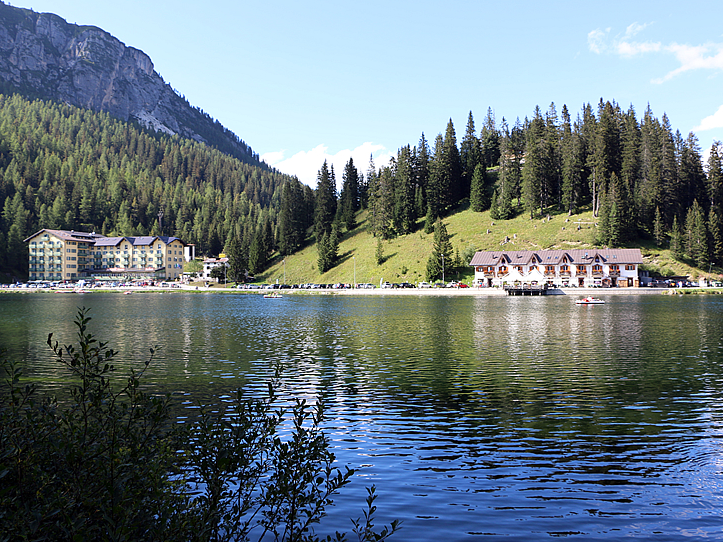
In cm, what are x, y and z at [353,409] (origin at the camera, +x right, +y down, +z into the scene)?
(-36, 675, 2518)

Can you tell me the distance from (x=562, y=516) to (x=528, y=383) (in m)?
18.1

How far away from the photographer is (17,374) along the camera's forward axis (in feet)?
35.4

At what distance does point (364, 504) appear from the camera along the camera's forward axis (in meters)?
13.9

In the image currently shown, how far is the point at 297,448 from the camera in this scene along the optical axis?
889 centimetres

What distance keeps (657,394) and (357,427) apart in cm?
1674

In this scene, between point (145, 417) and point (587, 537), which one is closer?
point (145, 417)

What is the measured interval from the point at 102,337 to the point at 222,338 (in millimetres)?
13005

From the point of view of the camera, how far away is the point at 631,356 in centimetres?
3992

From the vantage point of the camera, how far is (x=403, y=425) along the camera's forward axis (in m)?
22.3

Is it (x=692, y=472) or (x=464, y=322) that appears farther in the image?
(x=464, y=322)

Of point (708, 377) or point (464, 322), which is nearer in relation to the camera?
point (708, 377)

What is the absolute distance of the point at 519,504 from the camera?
13669 millimetres

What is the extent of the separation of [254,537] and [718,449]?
16.4m

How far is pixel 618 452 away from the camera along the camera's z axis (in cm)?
1775

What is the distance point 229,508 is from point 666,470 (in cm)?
1334

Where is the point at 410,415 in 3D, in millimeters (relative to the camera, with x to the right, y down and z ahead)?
(2309, 6736, 23921)

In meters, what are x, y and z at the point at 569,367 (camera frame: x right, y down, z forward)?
(14.72, 6.82, 35.61)

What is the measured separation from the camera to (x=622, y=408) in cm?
2395

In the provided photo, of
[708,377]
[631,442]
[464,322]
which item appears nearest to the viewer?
[631,442]

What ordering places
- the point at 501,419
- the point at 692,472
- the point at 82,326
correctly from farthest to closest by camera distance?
the point at 501,419
the point at 692,472
the point at 82,326

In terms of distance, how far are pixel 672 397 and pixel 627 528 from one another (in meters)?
17.1

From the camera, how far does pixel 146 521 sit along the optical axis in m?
8.61
